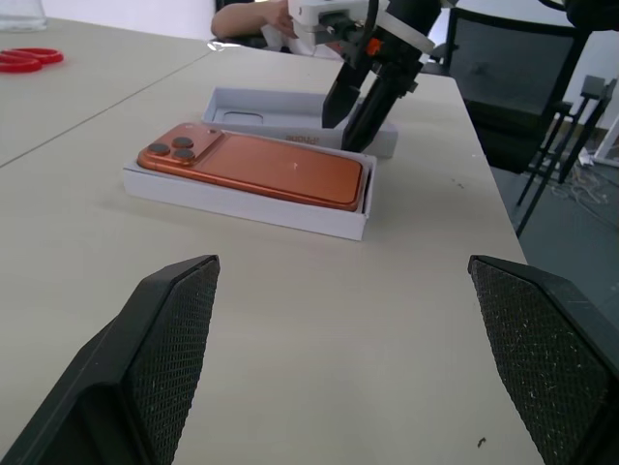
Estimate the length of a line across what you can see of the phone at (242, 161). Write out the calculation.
Real size ~ 14.9 cm
Edge pixels: (155, 142), (361, 188)
Size in the image = sqrt((361 - 155)**2 + (188 - 142)**2) = 211 px
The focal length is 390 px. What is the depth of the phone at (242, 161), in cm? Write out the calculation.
Distance = focal length * real size / size in the image = 390 * 14.9 / 211 = 27.5 cm
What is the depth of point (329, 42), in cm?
28.4
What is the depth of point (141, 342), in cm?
6.2
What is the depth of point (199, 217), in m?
0.26
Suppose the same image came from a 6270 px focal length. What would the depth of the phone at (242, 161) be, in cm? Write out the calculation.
Distance = focal length * real size / size in the image = 6270 * 14.9 / 211 = 442.8 cm
